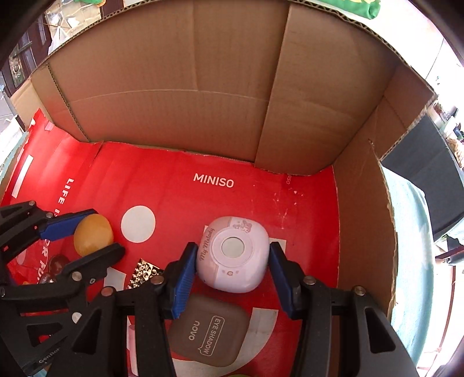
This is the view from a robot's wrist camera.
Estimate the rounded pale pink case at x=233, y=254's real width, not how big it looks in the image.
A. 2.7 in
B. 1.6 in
B. 1.6 in
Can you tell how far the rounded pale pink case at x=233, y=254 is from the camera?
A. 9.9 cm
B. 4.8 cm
A. 9.9 cm
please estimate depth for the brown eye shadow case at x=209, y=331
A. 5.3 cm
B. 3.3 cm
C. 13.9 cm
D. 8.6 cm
D. 8.6 cm
